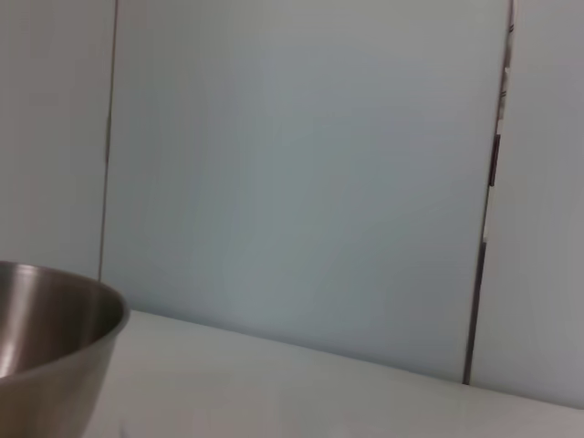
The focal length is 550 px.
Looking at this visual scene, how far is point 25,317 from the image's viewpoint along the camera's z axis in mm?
315

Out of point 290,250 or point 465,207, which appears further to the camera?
point 290,250

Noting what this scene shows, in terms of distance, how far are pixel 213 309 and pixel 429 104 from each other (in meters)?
0.300

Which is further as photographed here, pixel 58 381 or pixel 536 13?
pixel 536 13

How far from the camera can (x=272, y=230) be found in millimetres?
548

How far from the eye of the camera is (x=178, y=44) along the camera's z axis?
57.3 cm

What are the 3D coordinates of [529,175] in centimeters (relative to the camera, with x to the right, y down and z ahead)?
(18.9, -3.6, 45.4)

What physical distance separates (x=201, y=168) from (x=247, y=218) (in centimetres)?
7.4

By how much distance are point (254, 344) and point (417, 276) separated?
169 millimetres

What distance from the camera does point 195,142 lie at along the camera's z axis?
57.5 cm

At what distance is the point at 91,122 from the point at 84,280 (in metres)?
0.362

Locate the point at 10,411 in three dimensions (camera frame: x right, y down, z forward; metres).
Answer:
(-0.093, 0.062, 0.181)

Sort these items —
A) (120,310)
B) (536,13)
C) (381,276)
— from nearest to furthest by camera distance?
(120,310)
(536,13)
(381,276)

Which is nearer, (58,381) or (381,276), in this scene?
(58,381)

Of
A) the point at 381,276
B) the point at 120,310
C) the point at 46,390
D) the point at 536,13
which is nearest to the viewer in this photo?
the point at 46,390

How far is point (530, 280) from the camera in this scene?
0.460m

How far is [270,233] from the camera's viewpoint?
1.803ft

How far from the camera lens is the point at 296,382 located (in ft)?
1.451

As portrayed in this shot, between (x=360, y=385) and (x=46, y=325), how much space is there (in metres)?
0.250

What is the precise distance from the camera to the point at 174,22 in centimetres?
57.3

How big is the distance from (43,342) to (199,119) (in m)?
0.315

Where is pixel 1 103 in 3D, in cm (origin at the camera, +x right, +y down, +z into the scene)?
(-35.4, -13.9, 66.5)

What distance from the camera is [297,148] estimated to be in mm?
531
